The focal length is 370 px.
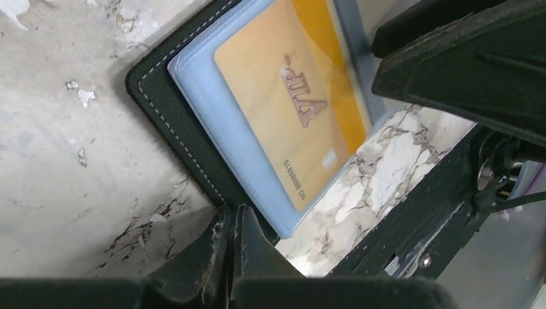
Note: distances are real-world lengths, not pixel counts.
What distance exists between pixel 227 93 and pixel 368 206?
0.446ft

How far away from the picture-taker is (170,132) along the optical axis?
120 millimetres

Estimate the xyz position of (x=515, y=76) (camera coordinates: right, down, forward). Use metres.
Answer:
(0.083, -0.027, 0.132)

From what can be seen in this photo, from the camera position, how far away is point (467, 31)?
0.413 ft

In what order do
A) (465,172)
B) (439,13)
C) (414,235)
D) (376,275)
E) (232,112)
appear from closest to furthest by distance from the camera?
1. (232,112)
2. (439,13)
3. (376,275)
4. (414,235)
5. (465,172)

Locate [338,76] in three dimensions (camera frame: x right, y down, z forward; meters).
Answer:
(0.028, -0.033, 0.163)

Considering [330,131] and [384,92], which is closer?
[384,92]

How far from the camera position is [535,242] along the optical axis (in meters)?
0.58

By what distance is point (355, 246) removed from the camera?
23.0cm

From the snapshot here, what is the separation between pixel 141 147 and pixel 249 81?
0.142ft

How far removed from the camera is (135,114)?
116mm

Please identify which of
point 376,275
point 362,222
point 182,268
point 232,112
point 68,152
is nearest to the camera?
point 182,268

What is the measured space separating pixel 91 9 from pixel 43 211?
59 millimetres

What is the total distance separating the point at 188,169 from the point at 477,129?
275 mm

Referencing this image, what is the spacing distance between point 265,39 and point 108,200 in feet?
0.25

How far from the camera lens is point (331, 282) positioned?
0.110ft

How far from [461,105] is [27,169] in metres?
0.15

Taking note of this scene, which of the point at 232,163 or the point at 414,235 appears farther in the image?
the point at 414,235

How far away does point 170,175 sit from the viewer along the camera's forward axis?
13.0 cm

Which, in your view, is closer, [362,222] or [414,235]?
[362,222]

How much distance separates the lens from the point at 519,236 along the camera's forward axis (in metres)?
0.51

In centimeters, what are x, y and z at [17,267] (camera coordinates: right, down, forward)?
(-7.4, 3.3, 10.2)

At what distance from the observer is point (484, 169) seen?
12.88 inches
